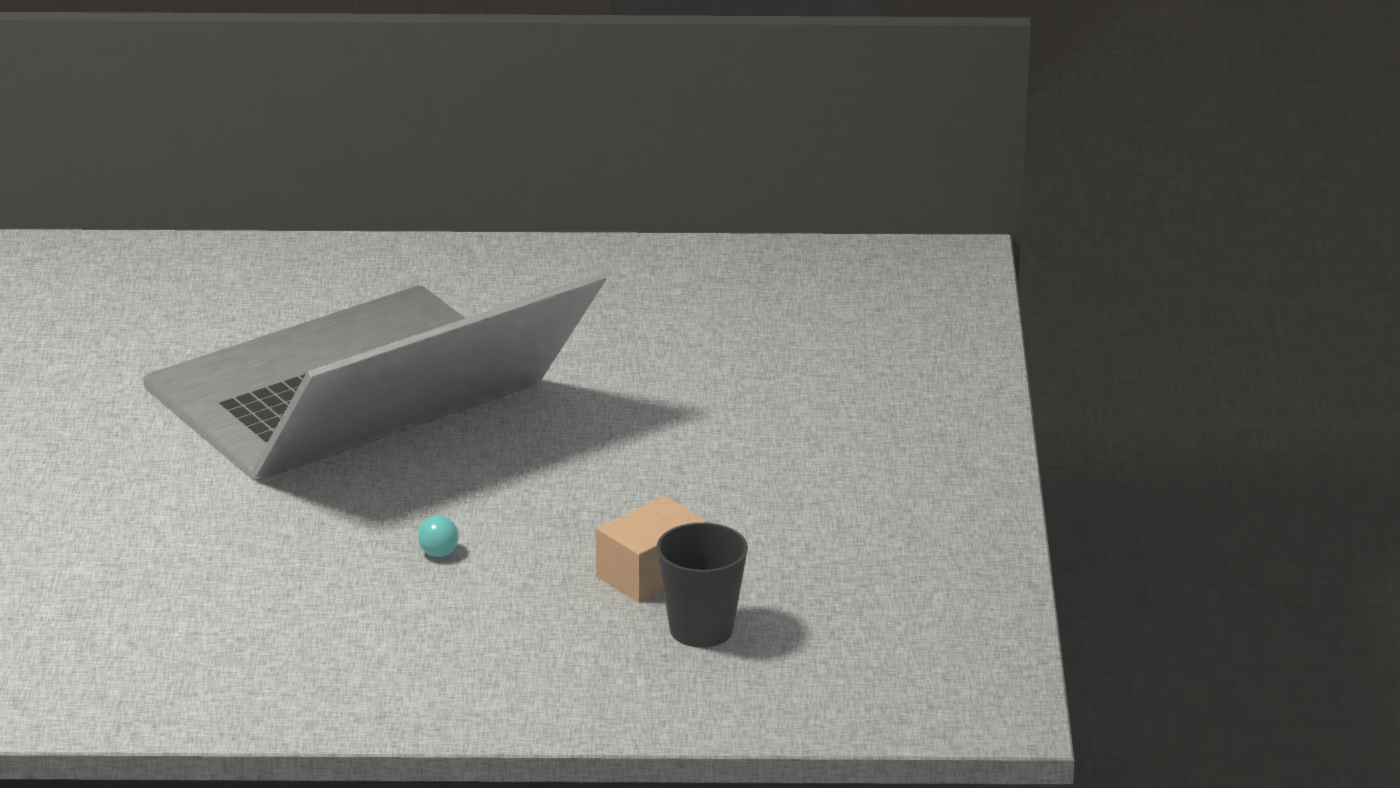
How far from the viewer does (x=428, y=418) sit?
4.717 m

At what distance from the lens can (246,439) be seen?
4.667 meters

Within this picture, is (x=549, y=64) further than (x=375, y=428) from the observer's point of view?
Yes

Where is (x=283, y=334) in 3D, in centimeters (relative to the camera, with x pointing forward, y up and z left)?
(484.8, 6.2, 43.1)

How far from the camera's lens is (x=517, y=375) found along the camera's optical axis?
4736 mm

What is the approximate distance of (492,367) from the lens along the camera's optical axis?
4.677 m

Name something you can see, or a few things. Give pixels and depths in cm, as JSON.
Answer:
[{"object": "box", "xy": [637, 546], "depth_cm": 442.1}, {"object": "laptop", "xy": [370, 383], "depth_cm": 454.0}]

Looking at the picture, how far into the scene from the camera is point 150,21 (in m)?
4.937

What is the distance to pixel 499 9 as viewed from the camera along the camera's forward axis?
6.951 metres

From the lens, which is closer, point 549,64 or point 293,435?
point 293,435

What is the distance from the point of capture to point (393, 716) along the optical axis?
14.016 feet

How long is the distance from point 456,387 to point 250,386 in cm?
22.8

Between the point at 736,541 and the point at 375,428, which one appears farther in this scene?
the point at 375,428

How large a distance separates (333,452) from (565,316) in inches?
10.56

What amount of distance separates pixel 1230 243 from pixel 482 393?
187.6 centimetres

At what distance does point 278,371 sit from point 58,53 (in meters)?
0.454

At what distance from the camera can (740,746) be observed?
4.234 meters

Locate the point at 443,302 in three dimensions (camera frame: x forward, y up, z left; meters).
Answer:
(4.908, 0.096, 0.269)
